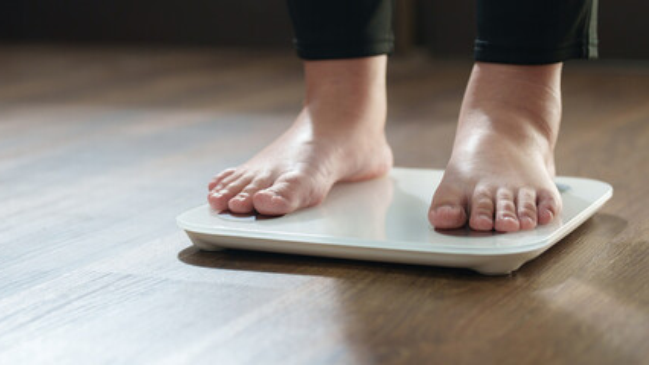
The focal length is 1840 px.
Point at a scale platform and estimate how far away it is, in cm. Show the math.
Location: (390, 225)
Edge pixels: (183, 228), (610, 195)
Size in the image = sqrt((610 - 183)**2 + (228 - 195)**2) = 428 px
Actual size ~ 37.0 cm
Distance = focal length * actual size / size in the image = 1840 * 37.0 / 428 = 159.1 cm
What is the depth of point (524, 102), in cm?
169.1
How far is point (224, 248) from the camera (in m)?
1.633
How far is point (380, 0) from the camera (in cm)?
178.7
